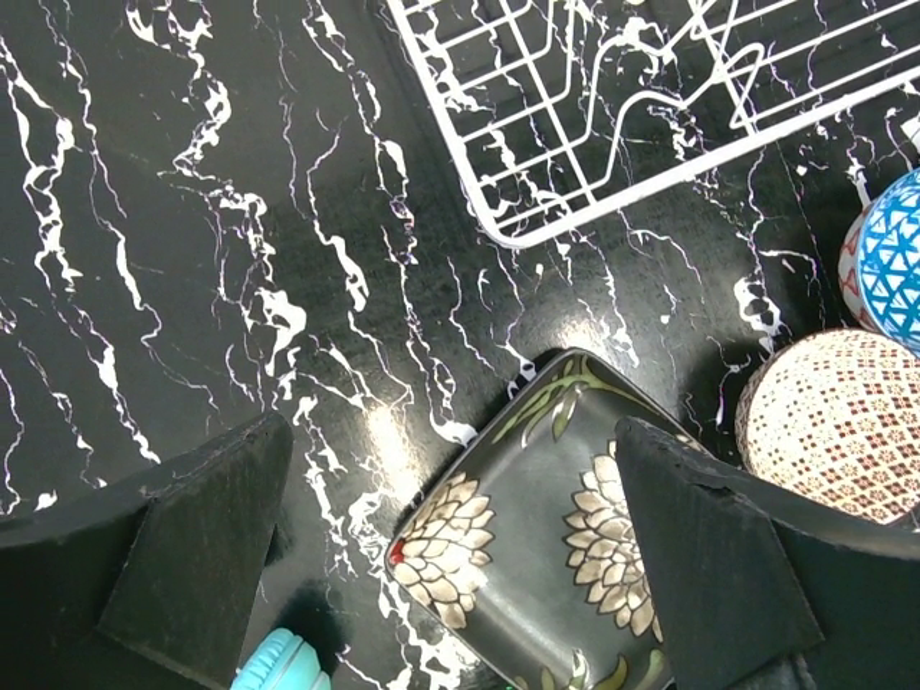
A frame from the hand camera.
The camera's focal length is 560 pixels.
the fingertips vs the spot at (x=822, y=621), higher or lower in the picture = higher
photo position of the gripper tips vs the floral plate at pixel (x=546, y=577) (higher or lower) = higher
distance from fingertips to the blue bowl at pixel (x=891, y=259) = 0.298 metres
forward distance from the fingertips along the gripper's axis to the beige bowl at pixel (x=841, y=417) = 0.090 metres
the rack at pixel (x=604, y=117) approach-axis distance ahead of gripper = 0.281 metres
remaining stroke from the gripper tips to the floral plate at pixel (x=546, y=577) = 0.043 metres
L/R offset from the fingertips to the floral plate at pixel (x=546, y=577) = right 0.058 metres
